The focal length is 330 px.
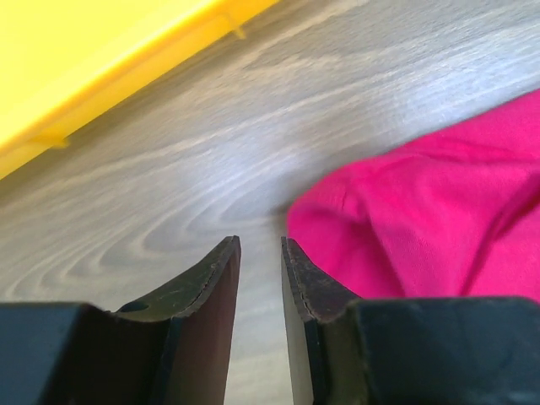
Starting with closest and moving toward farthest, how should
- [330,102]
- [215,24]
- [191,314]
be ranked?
1. [191,314]
2. [215,24]
3. [330,102]

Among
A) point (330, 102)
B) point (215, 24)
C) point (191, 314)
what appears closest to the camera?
point (191, 314)

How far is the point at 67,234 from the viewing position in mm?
221

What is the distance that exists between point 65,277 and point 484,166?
267 millimetres

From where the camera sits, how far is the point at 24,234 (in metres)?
0.226

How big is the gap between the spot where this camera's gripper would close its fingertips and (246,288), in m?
0.069

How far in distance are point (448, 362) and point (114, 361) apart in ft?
0.128

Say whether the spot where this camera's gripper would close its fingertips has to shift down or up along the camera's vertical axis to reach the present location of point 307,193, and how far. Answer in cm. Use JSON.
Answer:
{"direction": "up", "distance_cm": 2.4}

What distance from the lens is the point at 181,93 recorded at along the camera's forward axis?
0.635 feet

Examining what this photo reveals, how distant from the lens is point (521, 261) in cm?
17.1

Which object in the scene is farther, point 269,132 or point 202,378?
point 269,132

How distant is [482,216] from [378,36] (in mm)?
109

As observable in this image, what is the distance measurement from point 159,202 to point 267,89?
0.096 meters

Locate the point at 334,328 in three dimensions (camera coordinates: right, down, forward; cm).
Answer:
(0.8, 1.6, 4.2)

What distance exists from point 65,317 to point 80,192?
210 millimetres

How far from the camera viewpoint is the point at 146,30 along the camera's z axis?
12.9 centimetres

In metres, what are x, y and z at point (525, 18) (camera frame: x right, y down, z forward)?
(0.124, -0.093, 0.161)

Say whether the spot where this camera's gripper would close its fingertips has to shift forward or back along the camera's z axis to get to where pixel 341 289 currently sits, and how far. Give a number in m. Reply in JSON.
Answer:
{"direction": "back", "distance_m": 0.064}

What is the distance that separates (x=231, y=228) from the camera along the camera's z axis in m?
0.203

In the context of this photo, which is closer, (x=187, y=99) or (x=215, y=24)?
(x=215, y=24)

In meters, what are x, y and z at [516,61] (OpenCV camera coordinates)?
(0.123, -0.074, 0.165)

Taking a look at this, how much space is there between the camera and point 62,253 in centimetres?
22.4

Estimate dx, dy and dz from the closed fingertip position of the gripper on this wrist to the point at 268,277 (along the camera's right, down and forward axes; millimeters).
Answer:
(4, 27, 55)

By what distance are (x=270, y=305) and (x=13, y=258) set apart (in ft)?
0.608

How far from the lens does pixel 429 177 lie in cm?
16.8

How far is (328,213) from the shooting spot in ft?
0.586
